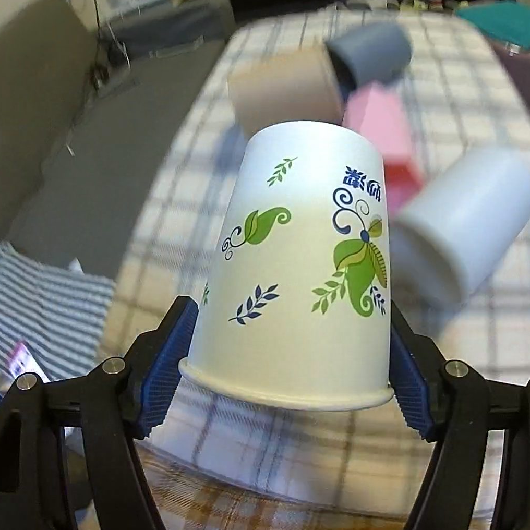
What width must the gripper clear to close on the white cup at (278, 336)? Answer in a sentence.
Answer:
Edge to edge, the white cup at (278, 336) spans 0.056 meters.
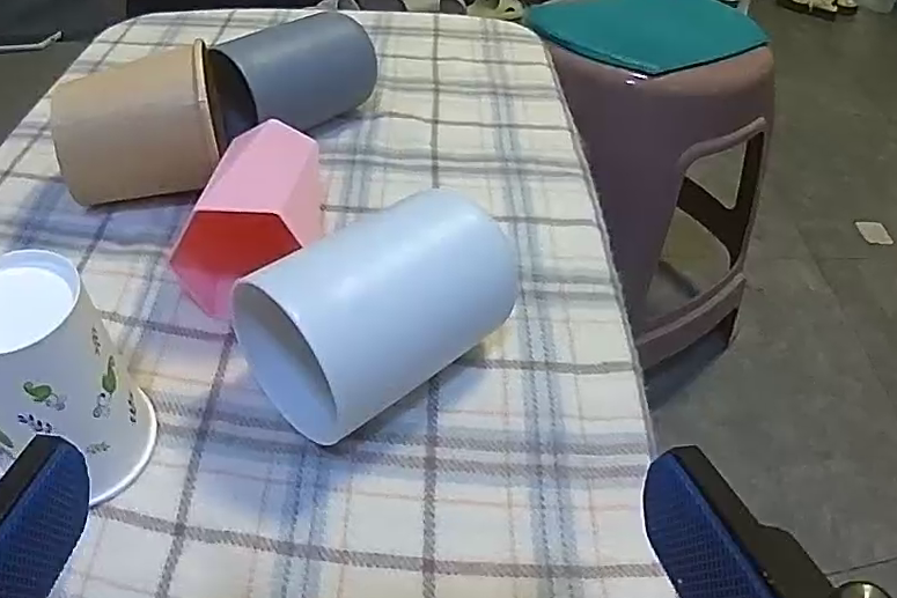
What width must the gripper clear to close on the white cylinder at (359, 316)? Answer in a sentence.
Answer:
Edge to edge, the white cylinder at (359, 316) spans 0.066 meters.
